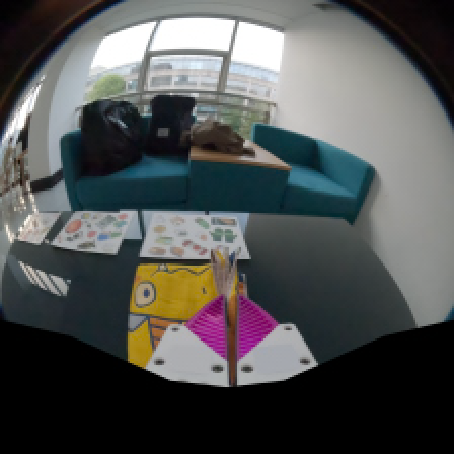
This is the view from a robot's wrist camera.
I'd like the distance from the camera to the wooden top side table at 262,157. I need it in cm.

Around 82.9 centimetres

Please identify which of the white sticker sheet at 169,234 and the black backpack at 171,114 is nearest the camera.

The white sticker sheet

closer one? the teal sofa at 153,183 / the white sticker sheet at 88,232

The white sticker sheet

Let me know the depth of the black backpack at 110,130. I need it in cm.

Around 57.0 centimetres

